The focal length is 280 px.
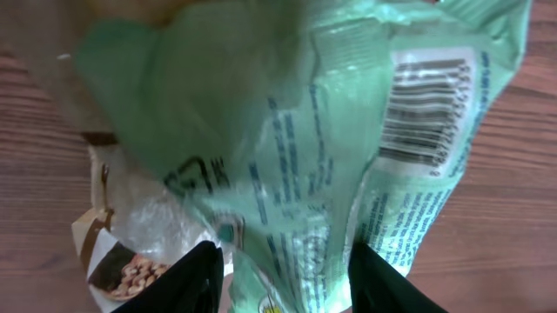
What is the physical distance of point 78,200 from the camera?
0.15 metres

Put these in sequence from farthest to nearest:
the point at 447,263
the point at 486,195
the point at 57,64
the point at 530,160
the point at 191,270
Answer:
the point at 447,263
the point at 486,195
the point at 530,160
the point at 57,64
the point at 191,270

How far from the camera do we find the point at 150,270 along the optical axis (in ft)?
0.45

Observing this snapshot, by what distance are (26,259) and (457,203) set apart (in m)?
0.28

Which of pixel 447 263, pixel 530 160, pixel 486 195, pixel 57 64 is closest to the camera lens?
pixel 57 64

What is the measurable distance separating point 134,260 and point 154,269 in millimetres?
11

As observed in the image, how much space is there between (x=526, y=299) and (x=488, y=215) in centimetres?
23.7

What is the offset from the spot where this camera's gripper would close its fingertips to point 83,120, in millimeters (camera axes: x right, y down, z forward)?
(-75, -48, 13)

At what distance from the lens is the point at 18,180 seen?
133 mm

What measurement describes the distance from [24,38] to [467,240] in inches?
10.53

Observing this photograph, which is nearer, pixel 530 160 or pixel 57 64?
pixel 57 64

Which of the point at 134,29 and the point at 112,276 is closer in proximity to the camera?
the point at 134,29

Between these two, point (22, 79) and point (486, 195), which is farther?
point (486, 195)

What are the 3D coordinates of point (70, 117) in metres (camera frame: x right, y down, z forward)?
(-0.081, -0.015, 0.109)

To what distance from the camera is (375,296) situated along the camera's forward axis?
0.07 meters

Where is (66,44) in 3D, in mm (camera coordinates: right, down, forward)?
(-69, -36, 90)

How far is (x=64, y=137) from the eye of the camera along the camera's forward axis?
4.57 inches

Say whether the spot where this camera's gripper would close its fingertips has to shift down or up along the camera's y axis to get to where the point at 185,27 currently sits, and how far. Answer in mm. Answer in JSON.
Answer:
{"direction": "up", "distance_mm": 74}

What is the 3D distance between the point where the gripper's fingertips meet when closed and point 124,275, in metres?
0.08

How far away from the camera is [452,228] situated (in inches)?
7.55

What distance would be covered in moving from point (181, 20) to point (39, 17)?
4.2 centimetres

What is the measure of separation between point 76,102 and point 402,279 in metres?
0.12

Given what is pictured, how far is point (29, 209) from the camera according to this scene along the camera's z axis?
0.492ft

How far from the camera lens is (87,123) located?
0.358ft

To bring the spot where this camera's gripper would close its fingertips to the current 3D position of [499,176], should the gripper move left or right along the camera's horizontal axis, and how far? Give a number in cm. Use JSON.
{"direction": "right", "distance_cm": 12.1}

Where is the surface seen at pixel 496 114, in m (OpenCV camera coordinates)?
(0.094, -0.018, 0.121)

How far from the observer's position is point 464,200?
16.8cm
